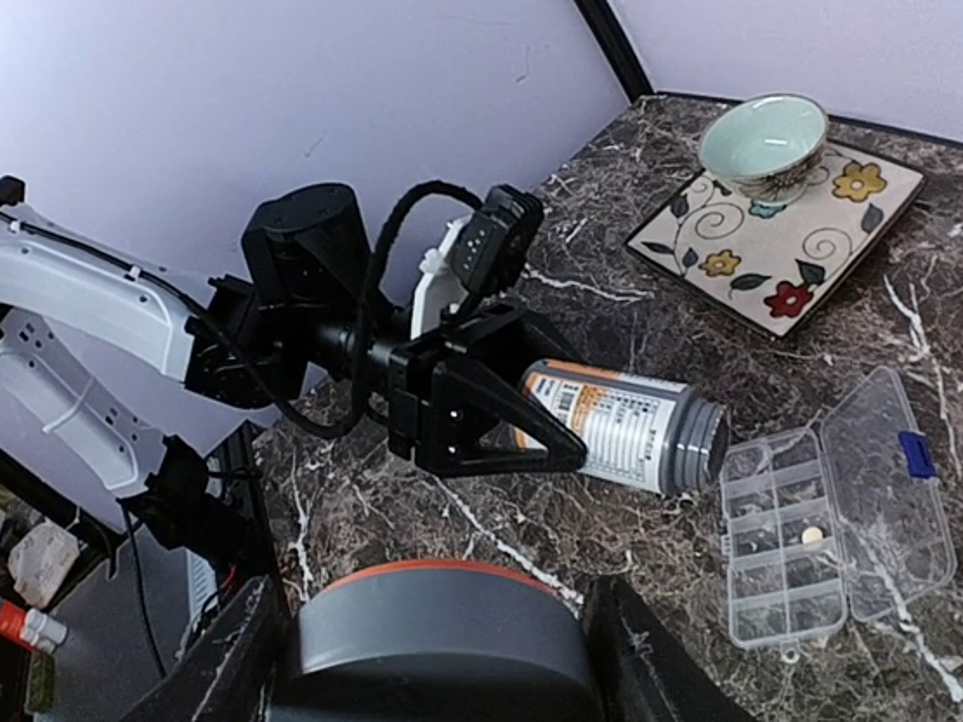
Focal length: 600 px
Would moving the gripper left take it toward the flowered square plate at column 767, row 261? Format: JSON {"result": false}
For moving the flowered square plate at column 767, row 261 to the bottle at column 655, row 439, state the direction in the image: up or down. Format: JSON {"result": "down"}
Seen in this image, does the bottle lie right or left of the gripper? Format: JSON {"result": "right"}
